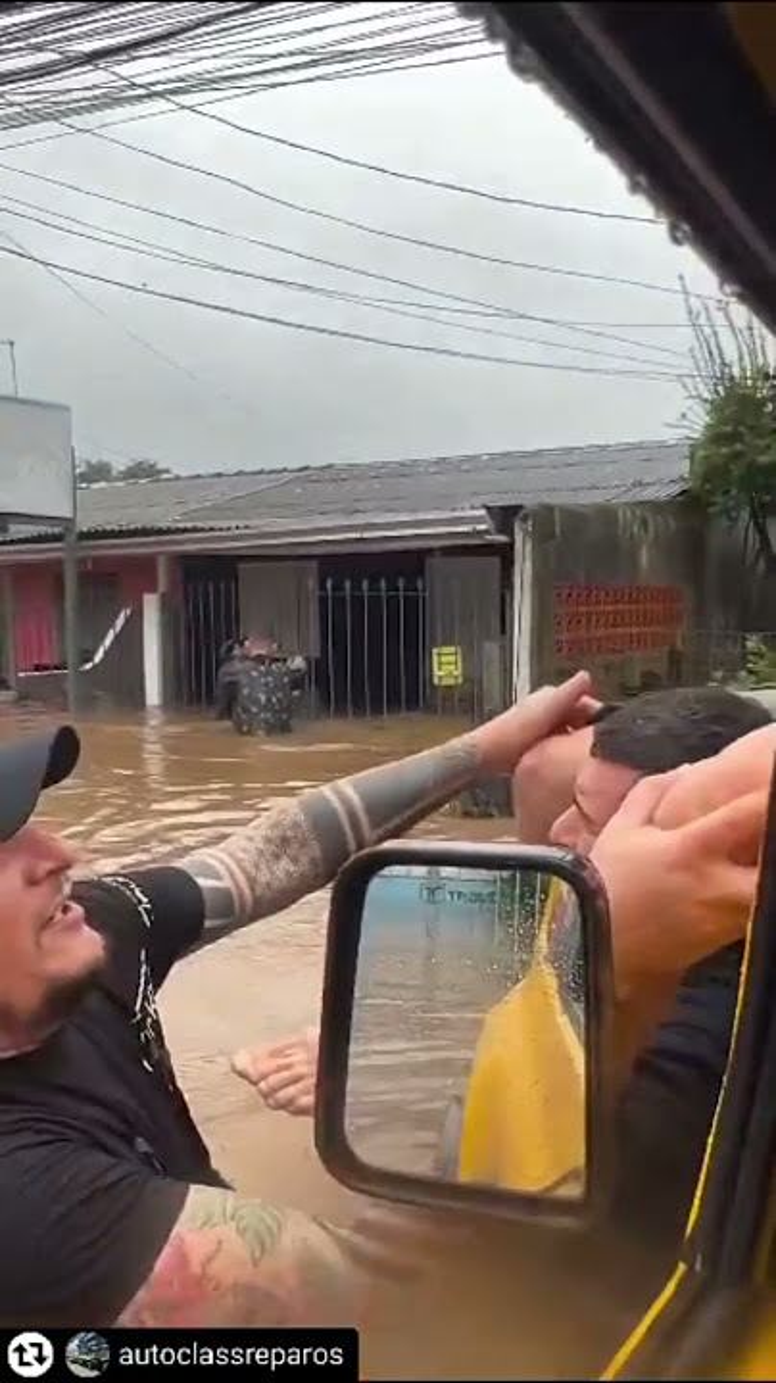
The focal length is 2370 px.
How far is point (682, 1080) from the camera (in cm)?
162.3
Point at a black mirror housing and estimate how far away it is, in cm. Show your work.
Location: (588, 1034)
Edges: (446, 842), (485, 1211)
Apparent span = sqrt((485 - 446)^2 + (1211 - 842)^2) = 371 px
Physical span ≈ 23.2 cm
Depth = focal length * physical span / apparent span = 2370 * 23.2 / 371 = 148.2 cm
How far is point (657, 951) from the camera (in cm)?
156.1
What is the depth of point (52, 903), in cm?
169.2
